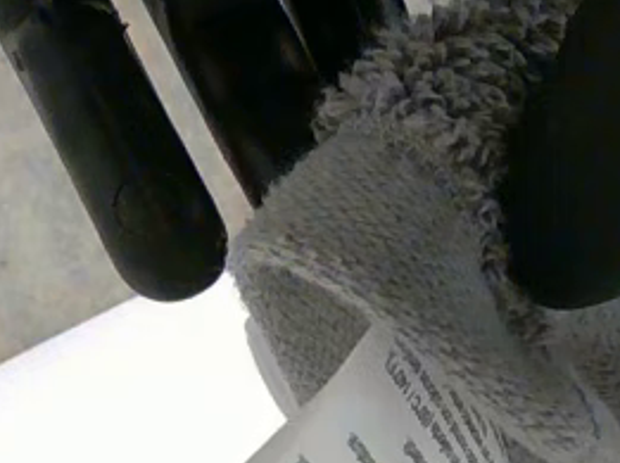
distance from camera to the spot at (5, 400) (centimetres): 52.9
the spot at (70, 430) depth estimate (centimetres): 42.3
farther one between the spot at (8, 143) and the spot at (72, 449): spot at (8, 143)
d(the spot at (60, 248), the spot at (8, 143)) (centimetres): 7.0
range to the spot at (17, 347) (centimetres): 61.7
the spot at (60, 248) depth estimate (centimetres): 61.0
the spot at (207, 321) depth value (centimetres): 47.8
